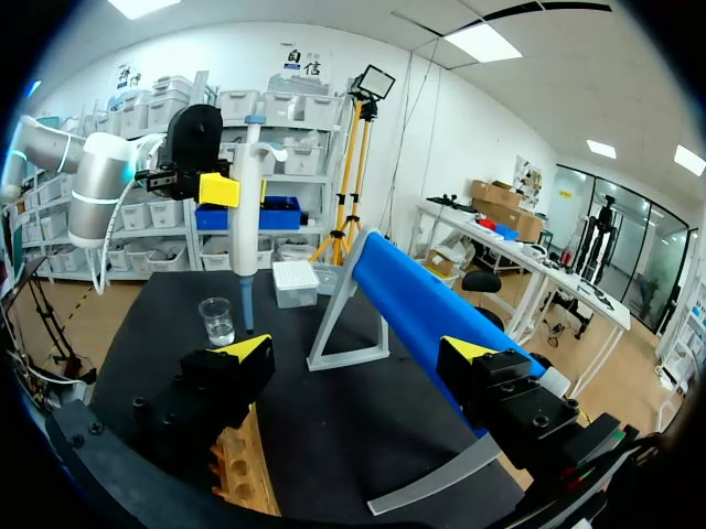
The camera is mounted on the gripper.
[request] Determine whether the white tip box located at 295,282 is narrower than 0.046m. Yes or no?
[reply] No.
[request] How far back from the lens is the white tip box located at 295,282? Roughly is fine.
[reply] I'd estimate 55cm.
